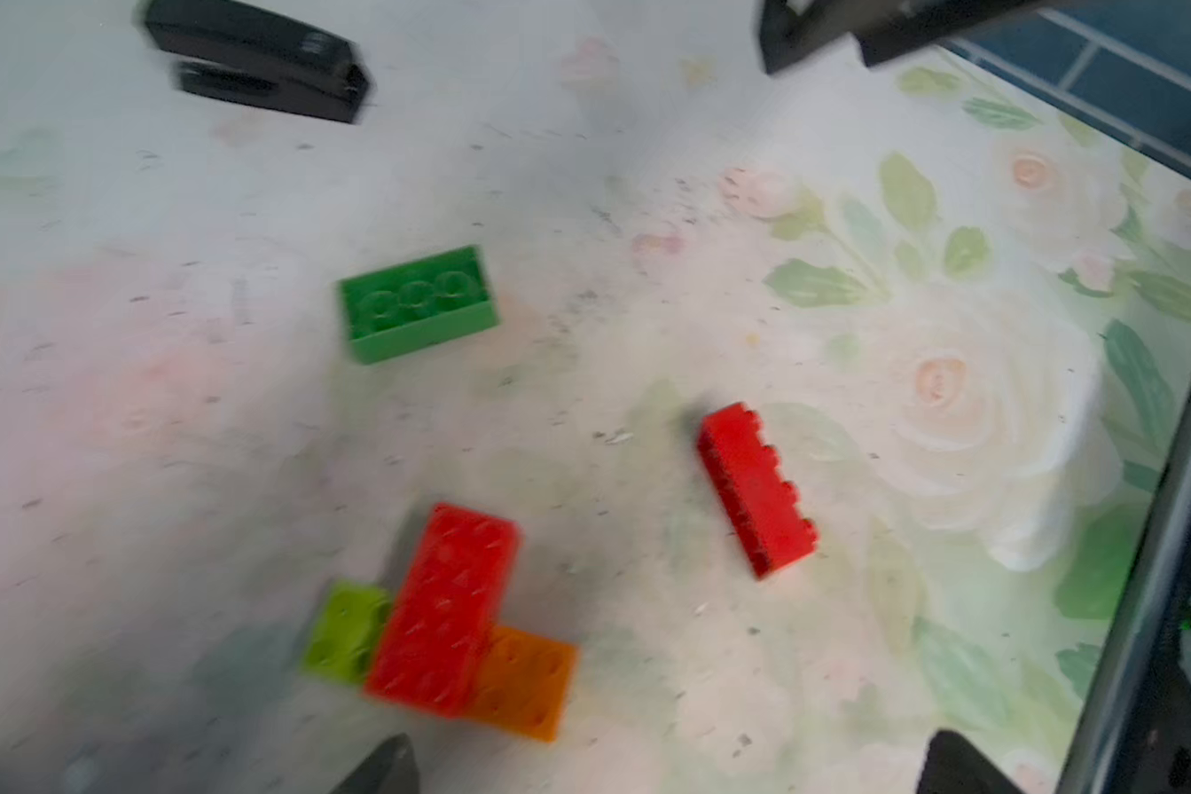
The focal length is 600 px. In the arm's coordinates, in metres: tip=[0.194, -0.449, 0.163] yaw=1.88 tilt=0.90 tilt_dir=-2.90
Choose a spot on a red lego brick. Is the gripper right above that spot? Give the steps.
Red lego brick: pixel (432, 646)
Going straight down, the gripper lands at: (636, 714)
Gap right in the picture ~ -0.070 m
Gap up in the picture ~ 0.020 m
Picture right, in the arm's axes = (cos(yaw), sin(yaw)) = (cos(1.88), sin(1.88)) = (-0.304, 0.953)
Picture up, in the arm's axes = (-sin(yaw), cos(yaw)) = (-0.953, -0.304)
Move = gap right * picture right + gap up * picture up = -0.070 * (-0.304, 0.953) + 0.020 * (-0.953, -0.304) = (0.002, -0.073) m
New position = tip + move = (0.194, -0.449) + (0.002, -0.073) = (0.196, -0.522) m
Distance to move = sqrt(0.002**2 + (-0.073)**2) = 0.073 m
Lined up (within 0.02 m)? 0.073 >= 0.02, so no
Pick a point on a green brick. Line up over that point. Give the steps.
Green brick: pixel (414, 306)
Going straight down, the gripper lands at: (636, 714)
Gap right in the picture ~ -0.102 m
Gap up in the picture ~ 0.152 m
Picture right, in the arm's axes = (cos(yaw), sin(yaw)) = (cos(1.88), sin(1.88)) = (-0.304, 0.953)
Picture up, in the arm's axes = (-sin(yaw), cos(yaw)) = (-0.953, -0.304)
Move = gap right * picture right + gap up * picture up = -0.102 * (-0.304, 0.953) + 0.152 * (-0.953, -0.304) = (-0.114, -0.143) m
New position = tip + move = (0.194, -0.449) + (-0.114, -0.143) = (0.080, -0.592) m
Distance to move = sqrt((-0.114)**2 + (-0.143)**2) = 0.183 m
Lined up before moving (within 0.02 m)? 0.183 >= 0.02, so no
